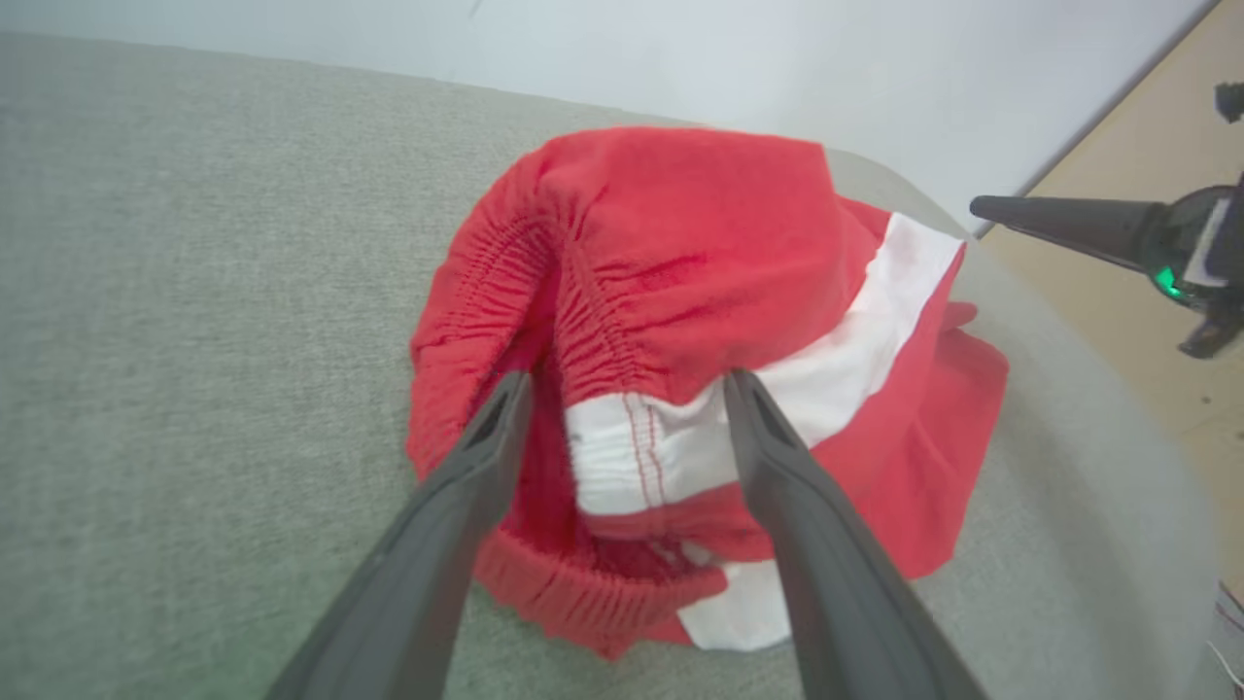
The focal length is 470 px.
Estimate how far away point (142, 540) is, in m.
0.096
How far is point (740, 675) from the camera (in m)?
0.132
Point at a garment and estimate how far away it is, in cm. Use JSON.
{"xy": [681, 244], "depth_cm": 10.9}
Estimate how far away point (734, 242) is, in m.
0.115
